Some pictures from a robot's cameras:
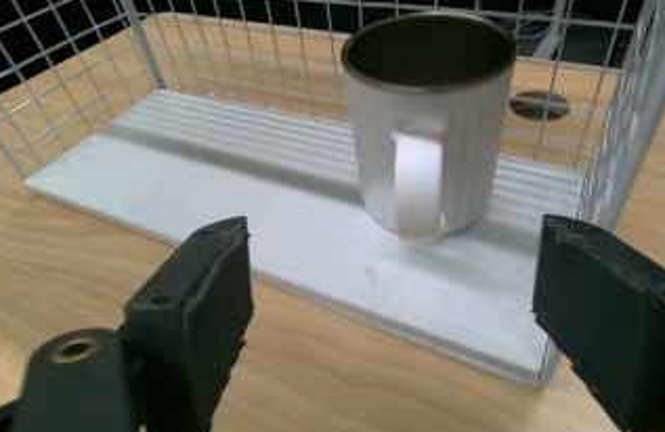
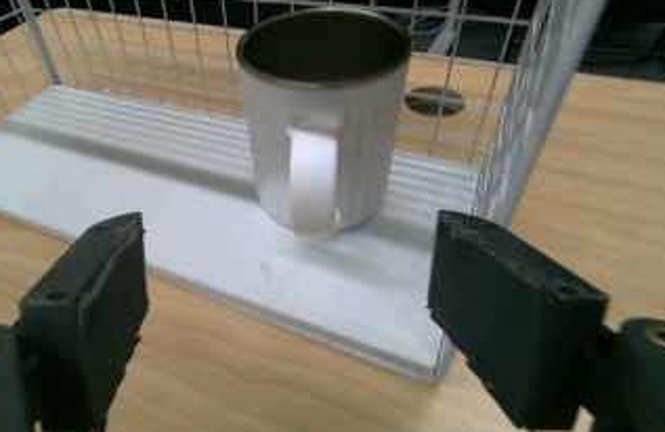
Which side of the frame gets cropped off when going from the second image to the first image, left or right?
right

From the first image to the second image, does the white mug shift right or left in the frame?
left

